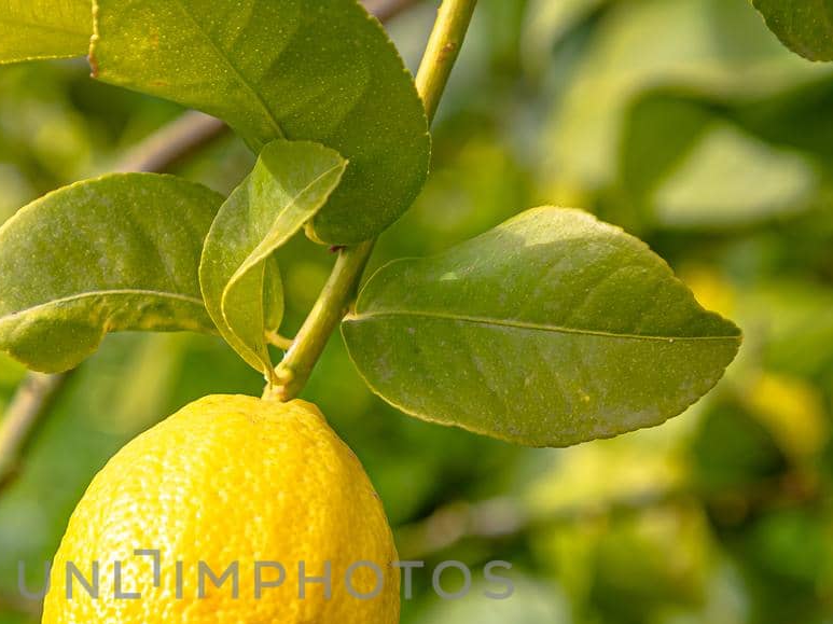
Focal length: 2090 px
Any idea how wide the green leaf at column 538, row 335 is in centimetres? Reply in plain English.
Width-wise, the green leaf at column 538, row 335 comes in at 4.3 centimeters.

distance camera the green leaf at column 538, row 335
Give it in centimetres. Reply in plain English.
The green leaf at column 538, row 335 appears at a camera distance of 38.3 centimeters.

From end to end, how long is the green leaf at column 538, row 335 in centimetres? Reply in plain English.
In real life, the green leaf at column 538, row 335 is about 7.2 centimeters long.

